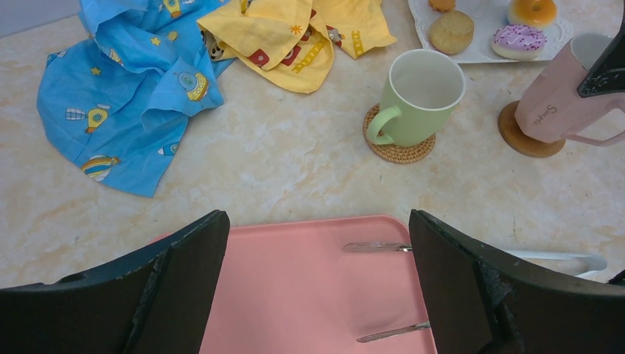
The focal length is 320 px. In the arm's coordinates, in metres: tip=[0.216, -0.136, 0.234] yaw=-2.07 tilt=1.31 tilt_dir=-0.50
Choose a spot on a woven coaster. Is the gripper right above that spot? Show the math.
Woven coaster: pixel (396, 154)
Where the gripper would land: (315, 281)
Gap right in the picture ~ 0.104 m
Gap up in the picture ~ 0.158 m
Picture right, in the arm's axes = (cos(yaw), sin(yaw)) = (cos(-2.07), sin(-2.07)) = (-0.479, -0.878)
Picture up, in the arm's axes = (-sin(yaw), cos(yaw)) = (0.878, -0.479)
Move = gap right * picture right + gap up * picture up = 0.104 * (-0.479, -0.878) + 0.158 * (0.878, -0.479) = (0.089, -0.167) m
New position = tip + move = (0.216, -0.136) + (0.089, -0.167) = (0.305, -0.303) m
Length of the move = sqrt(0.089**2 + (-0.167)**2) = 0.189 m
Lined up (within 0.02 m)? 0.189 >= 0.02, so no
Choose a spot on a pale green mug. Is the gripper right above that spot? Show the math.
Pale green mug: pixel (426, 85)
Where the gripper would land: (315, 281)
Gap right in the picture ~ 0.131 m
Gap up in the picture ~ 0.216 m
Picture right, in the arm's axes = (cos(yaw), sin(yaw)) = (cos(-2.07), sin(-2.07)) = (-0.479, -0.878)
Picture up, in the arm's axes = (-sin(yaw), cos(yaw)) = (0.878, -0.479)
Move = gap right * picture right + gap up * picture up = 0.131 * (-0.479, -0.878) + 0.216 * (0.878, -0.479) = (0.127, -0.218) m
New position = tip + move = (0.216, -0.136) + (0.127, -0.218) = (0.343, -0.354) m
Length of the move = sqrt(0.127**2 + (-0.218)**2) = 0.252 m
Lined up (within 0.02 m)? 0.252 >= 0.02, so no
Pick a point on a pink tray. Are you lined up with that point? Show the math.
Pink tray: pixel (306, 295)
Where the gripper would land: (315, 281)
Gap right in the picture ~ -0.009 m
Gap up in the picture ~ -0.014 m
Picture right, in the arm's axes = (cos(yaw), sin(yaw)) = (cos(-2.07), sin(-2.07)) = (-0.479, -0.878)
Picture up, in the arm's axes = (-sin(yaw), cos(yaw)) = (0.878, -0.479)
Move = gap right * picture right + gap up * picture up = -0.009 * (-0.479, -0.878) + (-0.014) * (0.878, -0.479) = (-0.008, 0.015) m
New position = tip + move = (0.216, -0.136) + (-0.008, 0.015) = (0.208, -0.121) m
Length of the move = sqrt((-0.008)**2 + 0.015**2) = 0.017 m
Lined up (within 0.02 m)? 0.017 < 0.02, so yes
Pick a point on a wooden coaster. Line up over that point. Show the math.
Wooden coaster: pixel (532, 147)
Where the gripper would land: (315, 281)
Gap right in the picture ~ 0.287 m
Gap up in the picture ~ 0.169 m
Picture right, in the arm's axes = (cos(yaw), sin(yaw)) = (cos(-2.07), sin(-2.07)) = (-0.479, -0.878)
Picture up, in the arm's axes = (-sin(yaw), cos(yaw)) = (0.878, -0.479)
Move = gap right * picture right + gap up * picture up = 0.287 * (-0.479, -0.878) + 0.169 * (0.878, -0.479) = (0.011, -0.333) m
New position = tip + move = (0.216, -0.136) + (0.011, -0.333) = (0.227, -0.469) m
Length of the move = sqrt(0.011**2 + (-0.333)**2) = 0.333 m
Lined up already (within 0.02 m)? 0.333 >= 0.02, so no
